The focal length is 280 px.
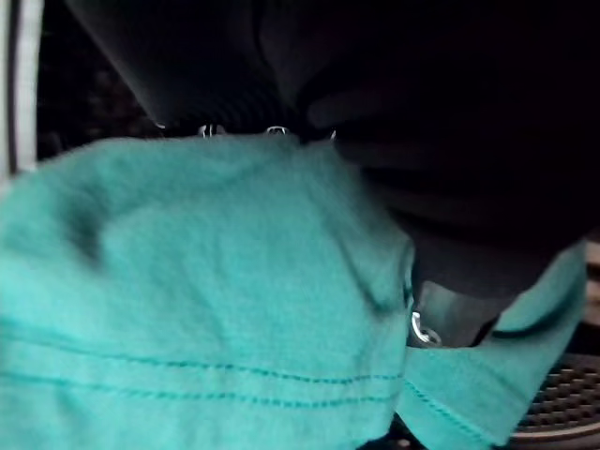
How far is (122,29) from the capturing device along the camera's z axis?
10.1 cm

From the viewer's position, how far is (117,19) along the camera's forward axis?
9.9 cm

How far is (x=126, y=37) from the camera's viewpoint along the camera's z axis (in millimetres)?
103
